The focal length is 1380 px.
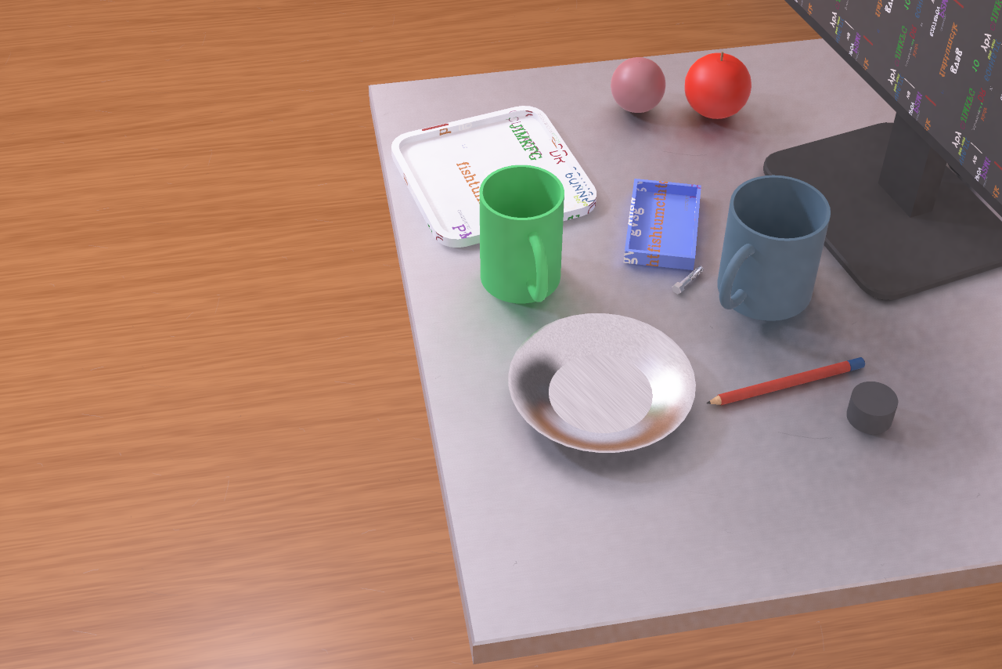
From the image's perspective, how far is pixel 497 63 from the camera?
276.3 cm

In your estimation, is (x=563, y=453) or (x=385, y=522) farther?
(x=385, y=522)

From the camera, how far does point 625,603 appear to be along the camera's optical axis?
3.380 ft

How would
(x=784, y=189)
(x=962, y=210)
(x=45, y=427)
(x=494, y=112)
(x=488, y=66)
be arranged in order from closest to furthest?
(x=784, y=189)
(x=962, y=210)
(x=494, y=112)
(x=45, y=427)
(x=488, y=66)

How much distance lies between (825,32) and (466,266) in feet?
1.387

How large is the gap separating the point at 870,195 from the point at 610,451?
425 millimetres

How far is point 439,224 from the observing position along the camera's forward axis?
1307mm

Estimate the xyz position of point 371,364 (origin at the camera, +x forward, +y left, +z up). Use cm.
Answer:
(219.7, 20.6, -4.8)

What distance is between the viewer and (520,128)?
4.664ft

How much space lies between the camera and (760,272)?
3.925 feet

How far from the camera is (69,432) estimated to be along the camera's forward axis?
2.099m

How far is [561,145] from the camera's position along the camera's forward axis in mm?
1390

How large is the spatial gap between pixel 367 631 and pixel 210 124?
116.5cm

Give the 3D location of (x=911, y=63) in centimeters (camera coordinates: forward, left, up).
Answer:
(123.0, -36.5, 24.0)

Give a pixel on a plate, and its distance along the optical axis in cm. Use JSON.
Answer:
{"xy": [602, 382], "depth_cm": 117.8}

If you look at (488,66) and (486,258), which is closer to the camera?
(486,258)

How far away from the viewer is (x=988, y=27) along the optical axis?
3.673 ft

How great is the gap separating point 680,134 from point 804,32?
1543mm

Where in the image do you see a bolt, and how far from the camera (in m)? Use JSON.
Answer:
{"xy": [681, 285], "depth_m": 1.252}
